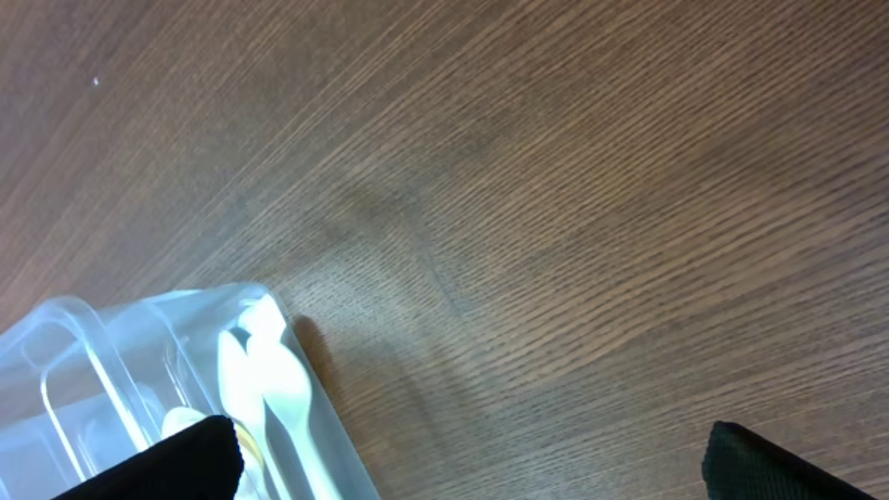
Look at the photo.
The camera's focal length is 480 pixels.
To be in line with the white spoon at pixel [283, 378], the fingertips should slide ten centimetres left.
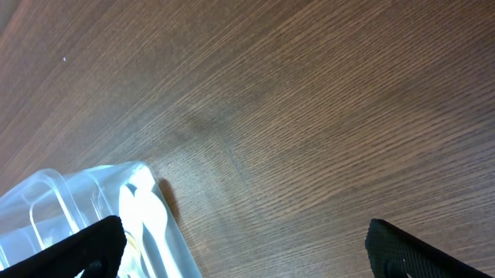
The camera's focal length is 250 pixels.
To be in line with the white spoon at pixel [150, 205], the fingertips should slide ten centimetres left.
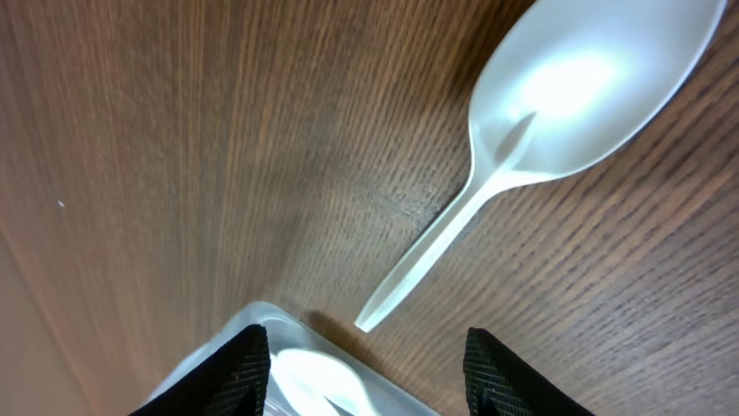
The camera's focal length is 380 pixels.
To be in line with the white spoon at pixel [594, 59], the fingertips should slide five centimetres right.
